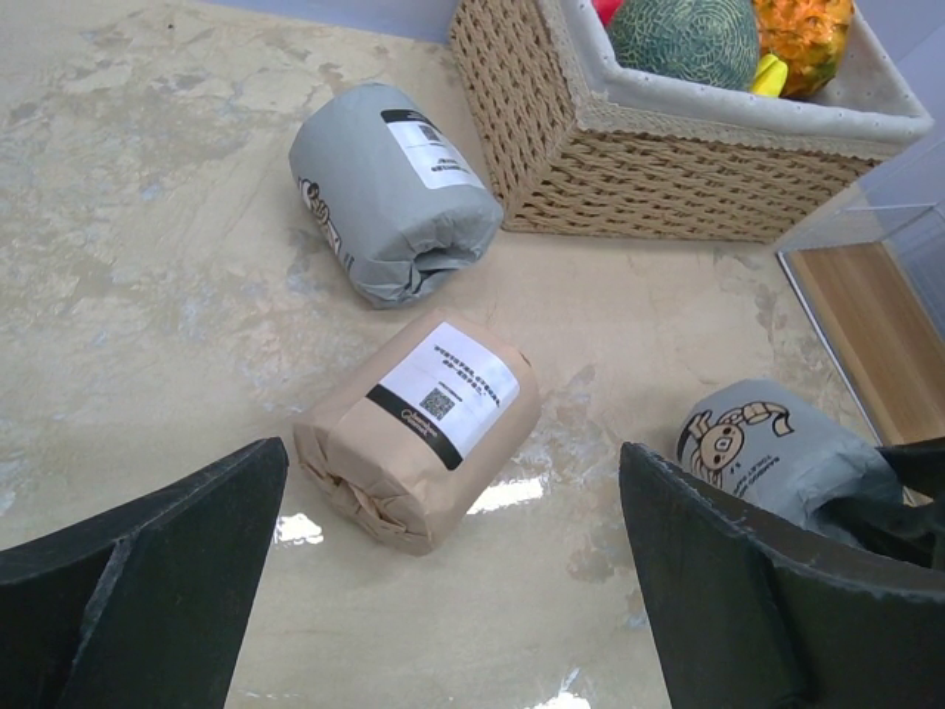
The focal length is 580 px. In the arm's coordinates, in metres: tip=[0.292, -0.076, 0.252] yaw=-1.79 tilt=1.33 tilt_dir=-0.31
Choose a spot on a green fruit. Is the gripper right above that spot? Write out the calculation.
Green fruit: pixel (690, 40)
Spot straight below the gripper: (330, 568)
Gap right in the image ≈ 0.183 m
Gap up in the image ≈ 0.332 m
Image right, in the arm's axes = (cos(yaw), sin(yaw)) = (cos(-1.79), sin(-1.79)) = (-0.217, -0.976)
Image up, in the arm's axes = (-sin(yaw), cos(yaw)) = (0.976, -0.217)
Move = gap right × image right + gap up × image up = 0.183 × (-0.217, -0.976) + 0.332 × (0.976, -0.217) = (0.284, -0.251) m
Goal = tip + move = (0.292, -0.076) + (0.284, -0.251) = (0.576, -0.327) m
Distance to move = √(0.284² + (-0.251)²) = 0.379 m
Lined up (within 0.02 m)? 0.379 ≥ 0.02, so no
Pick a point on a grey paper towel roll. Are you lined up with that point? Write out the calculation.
Grey paper towel roll: pixel (405, 213)
Spot straight below the gripper: (330, 568)
Gap right in the image ≈ 0.011 m
Gap up in the image ≈ 0.199 m
Image right, in the arm's axes = (cos(yaw), sin(yaw)) = (cos(-1.79), sin(-1.79)) = (-0.217, -0.976)
Image up, in the arm's axes = (-sin(yaw), cos(yaw)) = (0.976, -0.217)
Move = gap right × image right + gap up × image up = 0.011 × (-0.217, -0.976) + 0.199 × (0.976, -0.217) = (0.192, -0.054) m
Goal = tip + move = (0.292, -0.076) + (0.192, -0.054) = (0.484, -0.130) m
Distance to move = √(0.192² + (-0.054)²) = 0.199 m
Lined up (within 0.02 m)? 0.199 ≥ 0.02, so no
